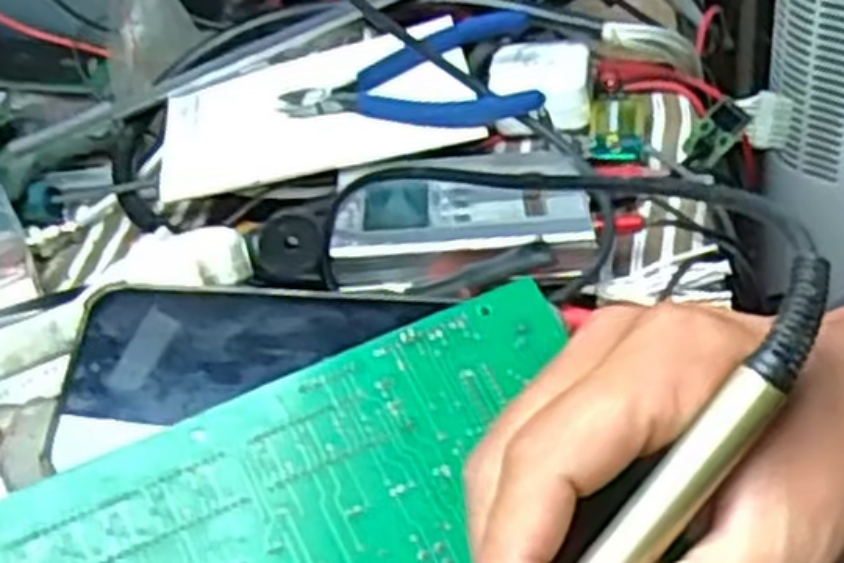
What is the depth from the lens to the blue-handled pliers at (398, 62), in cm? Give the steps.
Edges: (290, 92), (526, 32)
True size across the line of sight ≈ 11.0 cm
Size in the image = √((526 - 290)² + (92 - 32)²) = 244 px
Focal length ≈ 1100 px
Distance = focal length · true size / size in the image = 1100 · 11.0 / 244 = 49.6 cm
